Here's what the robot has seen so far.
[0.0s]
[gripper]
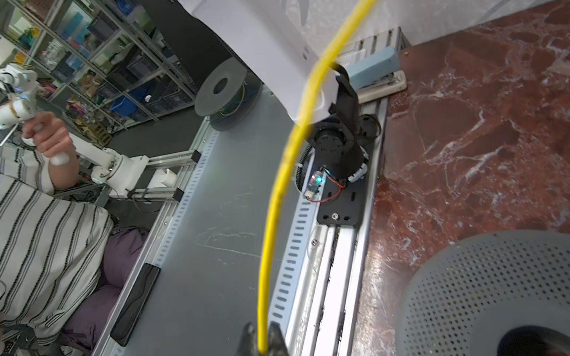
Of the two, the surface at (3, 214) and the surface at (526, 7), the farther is the surface at (3, 214).
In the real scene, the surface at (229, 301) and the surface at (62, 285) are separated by 0.609 m, point to point.
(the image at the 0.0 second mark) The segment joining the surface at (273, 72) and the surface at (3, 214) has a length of 0.833 m.
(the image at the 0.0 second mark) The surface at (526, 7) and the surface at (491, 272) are 0.487 m apart.
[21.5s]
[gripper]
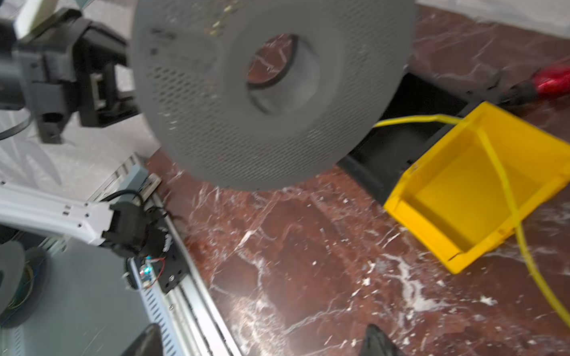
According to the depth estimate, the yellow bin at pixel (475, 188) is 0.427 m from the camera.
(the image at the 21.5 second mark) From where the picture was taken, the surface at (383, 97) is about 0.238 m away.
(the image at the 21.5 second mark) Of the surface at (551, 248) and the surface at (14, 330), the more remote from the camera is the surface at (14, 330).
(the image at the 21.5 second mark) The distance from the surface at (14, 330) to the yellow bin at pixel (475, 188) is 1.050 m.
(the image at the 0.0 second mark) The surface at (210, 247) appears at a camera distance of 0.559 m.
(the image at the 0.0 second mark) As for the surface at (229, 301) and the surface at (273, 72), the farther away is the surface at (229, 301).
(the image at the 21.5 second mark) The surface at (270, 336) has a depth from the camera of 0.433 m.
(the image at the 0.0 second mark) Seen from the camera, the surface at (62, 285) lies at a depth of 0.719 m.
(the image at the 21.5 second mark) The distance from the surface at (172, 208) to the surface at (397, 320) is 0.494 m.
